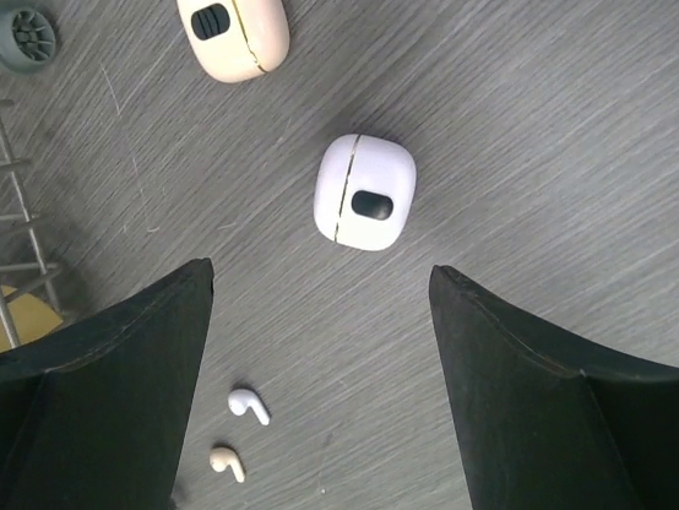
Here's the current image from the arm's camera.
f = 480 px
(1) Horizontal alignment with the white earbud @ (240, 399) requires moving which way, left or right? Format: JSON
Solution: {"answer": "left"}
(2) How far in front of the end effector tip, along its axis, is the cream charging case @ (232, 12) (meters)? Roughly is fine. Format: JSON
Solution: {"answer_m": 0.11}
(3) You're trying to reach the cream charging case @ (232, 12). Move left or right? Format: JSON
Solution: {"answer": "left"}
(4) Tell me whether the jaws would still fall short of the white earbud @ (240, 399) once pushed 0.01 m along their axis. Format: JSON
Solution: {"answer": true}
